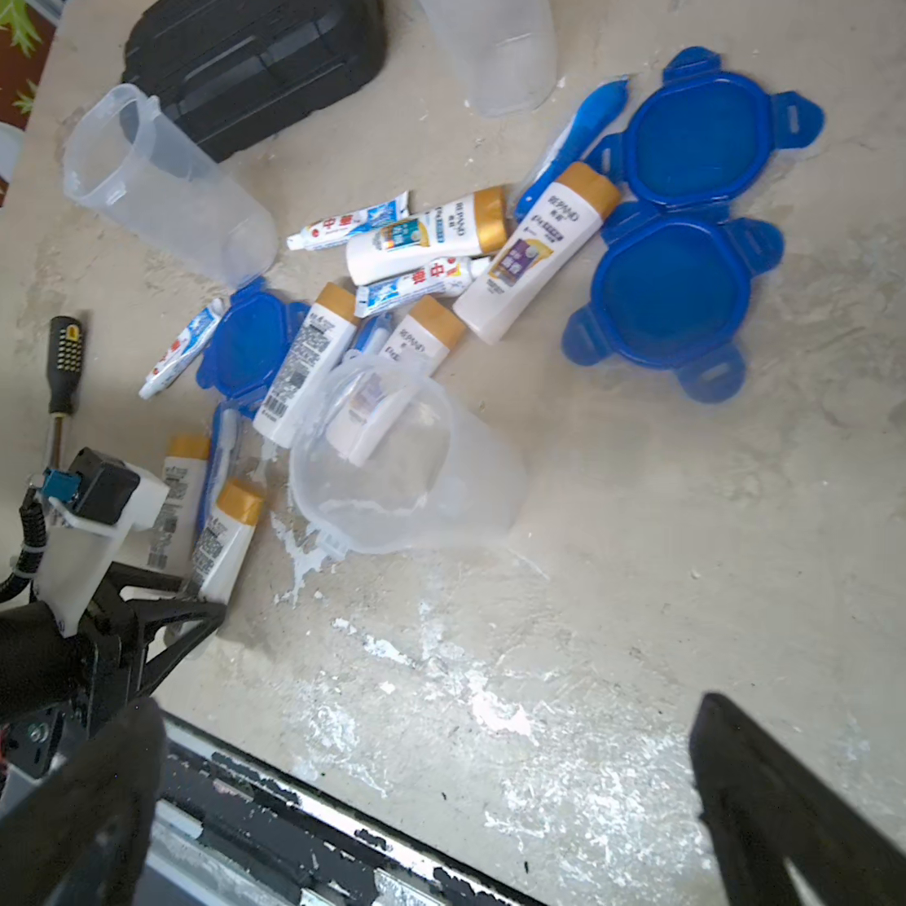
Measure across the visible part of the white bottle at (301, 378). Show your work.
Physical size ≈ 11.7 cm
Edge pixels: (270, 439), (348, 291)
Size in the image = √((348 - 270)² + (439 - 291)²) = 167 px
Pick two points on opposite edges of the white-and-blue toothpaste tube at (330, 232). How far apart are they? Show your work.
Physical size ≈ 10.4 cm
Edge pixels: (288, 247), (407, 206)
Size in the image = √((407 - 288)² + (247 - 206)²) = 126 px
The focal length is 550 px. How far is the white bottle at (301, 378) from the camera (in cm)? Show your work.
Distance = focal length · physical size / size in the image = 550 · 11.7 / 167 = 38.5 cm
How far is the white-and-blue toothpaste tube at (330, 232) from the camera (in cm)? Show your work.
Distance = focal length · physical size / size in the image = 550 · 10.4 / 126 = 45.4 cm
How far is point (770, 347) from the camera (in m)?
0.305
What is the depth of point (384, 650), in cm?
36.4
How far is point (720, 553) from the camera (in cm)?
29.5
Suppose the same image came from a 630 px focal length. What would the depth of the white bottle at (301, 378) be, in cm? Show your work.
Distance = focal length · physical size / size in the image = 630 · 11.7 / 167 = 44.1 cm
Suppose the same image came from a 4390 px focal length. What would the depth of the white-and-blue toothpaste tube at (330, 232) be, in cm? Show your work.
Distance = focal length · physical size / size in the image = 4390 · 10.4 / 126 = 362.3 cm
